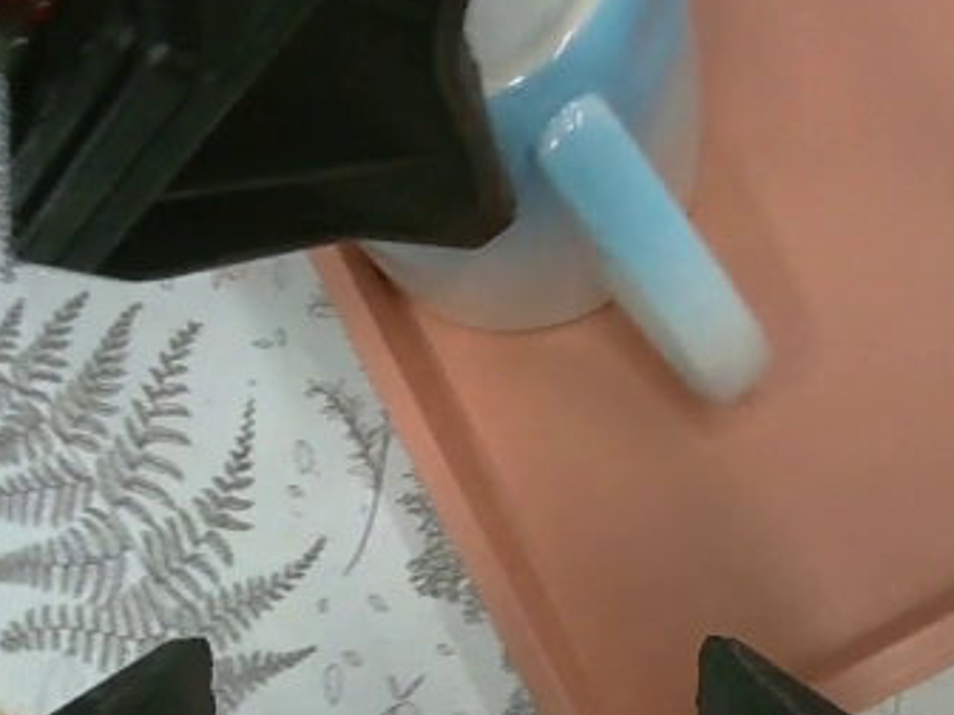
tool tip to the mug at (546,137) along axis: 3.3 inches
